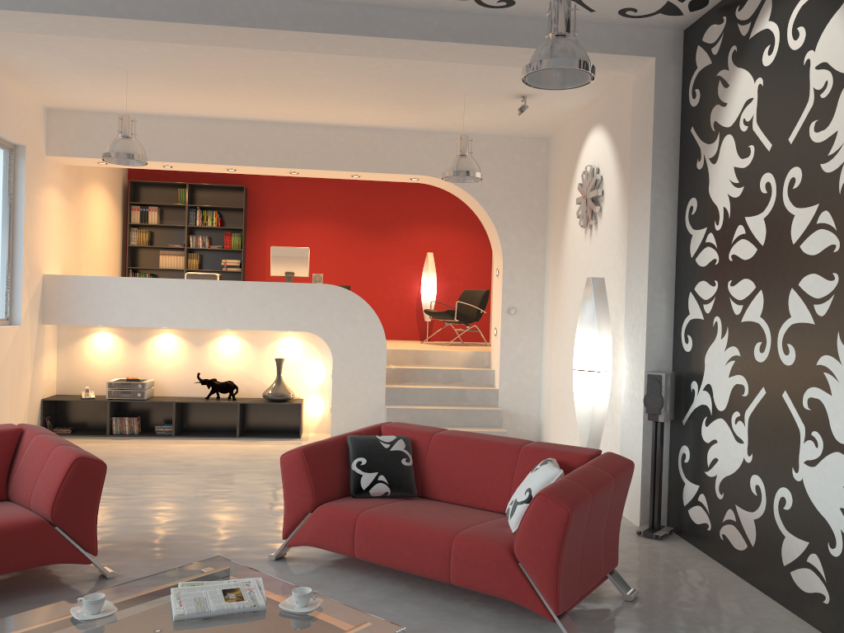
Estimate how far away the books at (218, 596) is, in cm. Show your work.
Edge pixels: (171, 603), (264, 591)
Real size ≈ 37.8 cm
Size in the image = sqrt((264 - 171)^2 + (603 - 591)^2) = 94 px
Focal length ≈ 730 px
Depth = focal length * real size / size in the image = 730 * 37.8 / 94 = 293.6 cm
